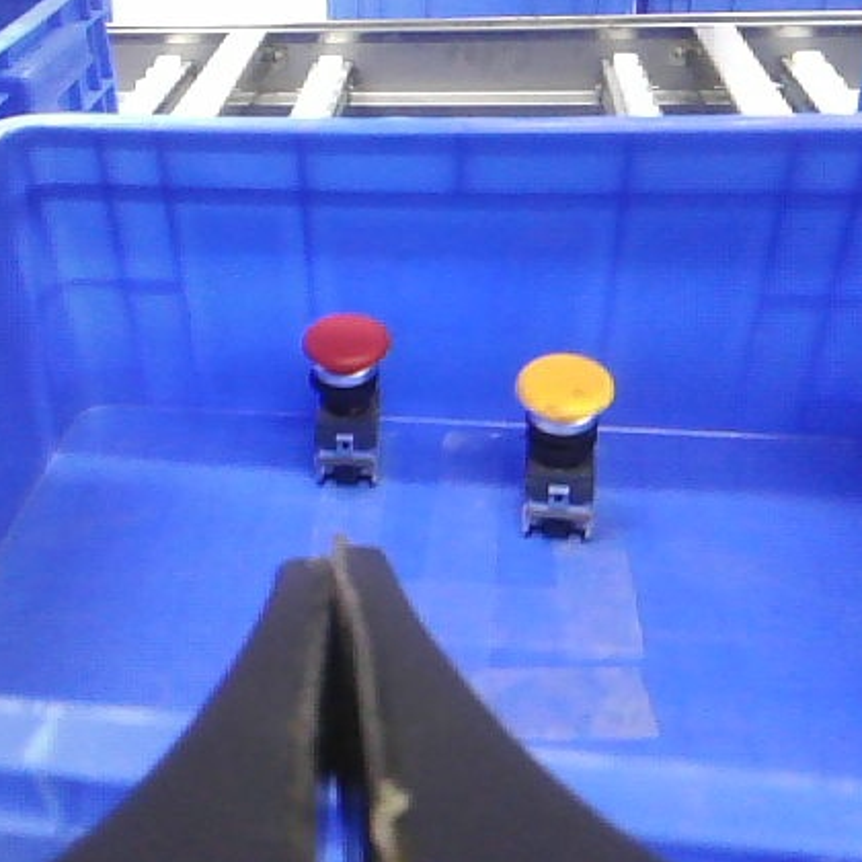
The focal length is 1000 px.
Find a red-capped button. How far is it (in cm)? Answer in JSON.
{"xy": [345, 343], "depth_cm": 41.8}
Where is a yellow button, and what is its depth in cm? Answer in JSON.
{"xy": [563, 386], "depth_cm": 38.8}
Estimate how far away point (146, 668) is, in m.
0.379
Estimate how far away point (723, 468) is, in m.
0.443
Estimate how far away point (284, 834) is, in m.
0.065
